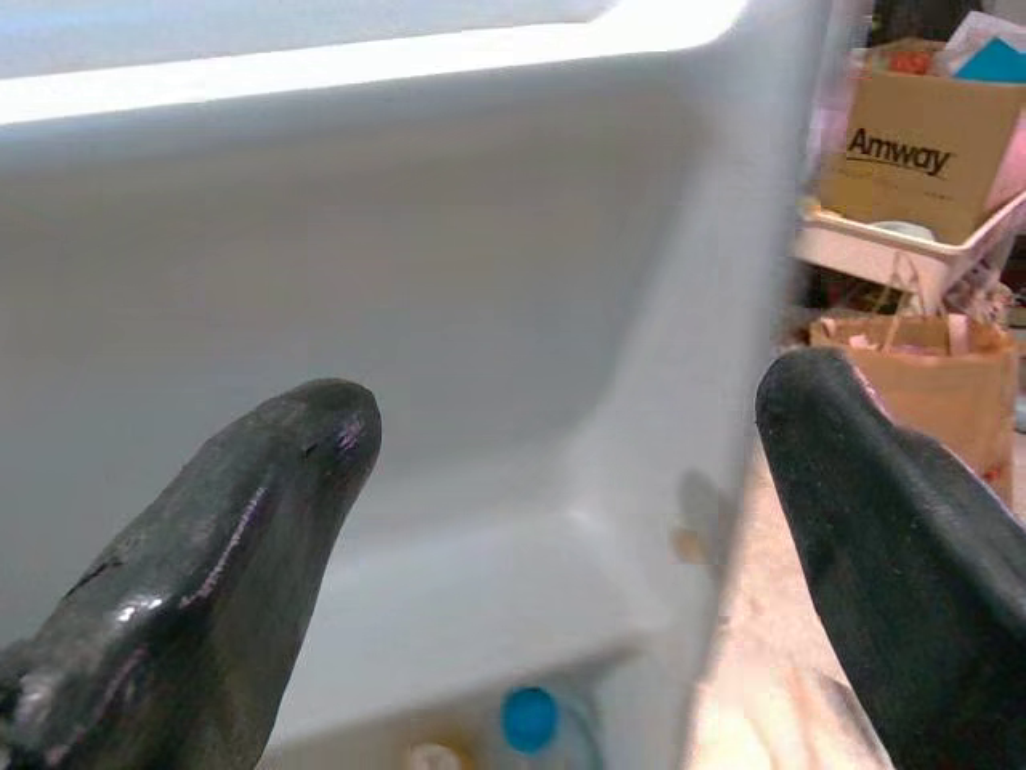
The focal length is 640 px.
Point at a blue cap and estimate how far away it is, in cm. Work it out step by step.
Location: (531, 719)
Edge pixels: (500, 721), (558, 721)
Span in pixels = 558 - 500 = 58 px
Real span: about 3.4 cm
Depth = focal length * real span / span in pixels = 640 * 3.4 / 58 = 37.5 cm
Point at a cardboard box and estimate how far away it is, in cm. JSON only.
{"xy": [929, 153], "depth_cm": 115.4}
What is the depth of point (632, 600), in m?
0.25
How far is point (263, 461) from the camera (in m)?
0.07
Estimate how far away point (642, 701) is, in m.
0.31
